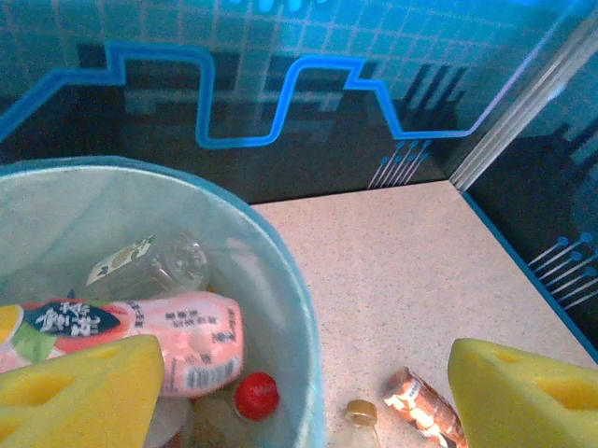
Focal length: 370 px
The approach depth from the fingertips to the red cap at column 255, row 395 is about 10.4 cm.
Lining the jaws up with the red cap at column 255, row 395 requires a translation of 3.4 cm left and 15.0 cm down.
